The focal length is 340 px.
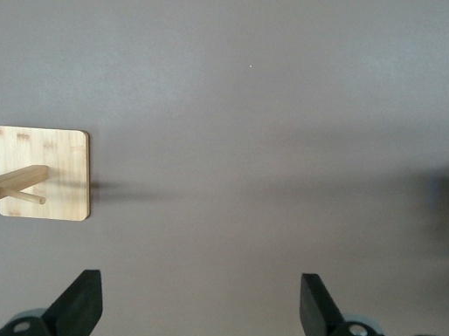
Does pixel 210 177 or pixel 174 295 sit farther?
pixel 174 295

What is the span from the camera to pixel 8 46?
55.4 centimetres

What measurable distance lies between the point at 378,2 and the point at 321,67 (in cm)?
13.4

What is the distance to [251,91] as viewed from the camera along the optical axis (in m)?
0.56

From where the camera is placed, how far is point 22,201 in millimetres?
591

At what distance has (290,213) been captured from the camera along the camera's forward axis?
59.6 centimetres

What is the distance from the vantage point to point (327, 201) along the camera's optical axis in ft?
1.94

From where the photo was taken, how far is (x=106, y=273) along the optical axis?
0.62 metres

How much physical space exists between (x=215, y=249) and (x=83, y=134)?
0.997 feet

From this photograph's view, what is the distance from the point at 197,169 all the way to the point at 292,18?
292 millimetres

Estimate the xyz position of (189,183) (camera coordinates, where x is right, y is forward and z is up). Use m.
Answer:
(-0.060, 0.590, -0.026)

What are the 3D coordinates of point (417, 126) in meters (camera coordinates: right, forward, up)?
(0.324, 0.568, 0.069)

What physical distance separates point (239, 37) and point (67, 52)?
0.938 ft

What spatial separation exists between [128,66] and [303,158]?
33.2 centimetres

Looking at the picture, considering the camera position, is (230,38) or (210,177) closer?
(230,38)

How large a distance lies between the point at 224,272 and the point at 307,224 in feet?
0.57

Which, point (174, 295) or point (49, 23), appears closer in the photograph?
point (49, 23)

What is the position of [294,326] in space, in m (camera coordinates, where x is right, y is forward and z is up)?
(0.131, 0.633, -0.297)

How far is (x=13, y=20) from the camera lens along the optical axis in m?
0.55

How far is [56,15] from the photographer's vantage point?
0.55 metres

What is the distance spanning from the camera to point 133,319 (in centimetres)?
63.8
